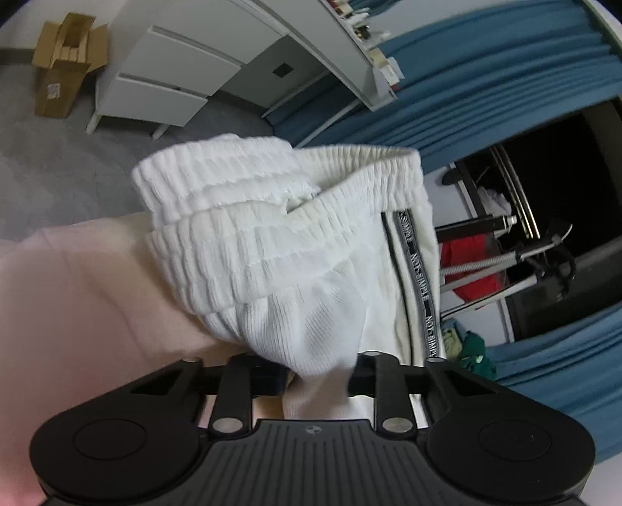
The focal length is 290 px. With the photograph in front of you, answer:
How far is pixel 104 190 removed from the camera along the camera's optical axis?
0.756m

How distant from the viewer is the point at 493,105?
1196mm

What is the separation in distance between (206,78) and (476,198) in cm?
144.7

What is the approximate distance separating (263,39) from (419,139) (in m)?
1.049

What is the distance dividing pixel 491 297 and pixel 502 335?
0.810m

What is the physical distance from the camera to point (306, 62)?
1342 mm

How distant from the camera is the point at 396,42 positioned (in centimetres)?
131.1

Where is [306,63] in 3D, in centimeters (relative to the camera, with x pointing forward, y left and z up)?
(134.6, 3.6, 115.2)

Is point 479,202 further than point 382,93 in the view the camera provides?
Yes

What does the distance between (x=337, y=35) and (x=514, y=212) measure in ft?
5.892

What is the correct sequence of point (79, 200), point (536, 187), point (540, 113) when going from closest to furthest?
point (79, 200) < point (540, 113) < point (536, 187)

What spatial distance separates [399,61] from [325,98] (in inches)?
20.50

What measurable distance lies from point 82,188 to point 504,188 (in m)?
2.500

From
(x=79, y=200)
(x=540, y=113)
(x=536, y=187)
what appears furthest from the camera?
(x=536, y=187)

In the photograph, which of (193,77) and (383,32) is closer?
(193,77)

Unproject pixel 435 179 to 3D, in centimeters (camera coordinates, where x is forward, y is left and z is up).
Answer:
(151.6, -69.5, 51.3)

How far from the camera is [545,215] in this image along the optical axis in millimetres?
1490

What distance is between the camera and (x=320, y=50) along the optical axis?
31.62 inches

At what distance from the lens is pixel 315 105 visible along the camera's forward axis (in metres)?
1.592

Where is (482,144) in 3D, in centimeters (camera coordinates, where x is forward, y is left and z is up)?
(129.4, -91.8, 67.6)

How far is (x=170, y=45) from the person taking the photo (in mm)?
550

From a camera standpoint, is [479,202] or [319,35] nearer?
[319,35]

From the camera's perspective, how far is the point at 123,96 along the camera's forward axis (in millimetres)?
642
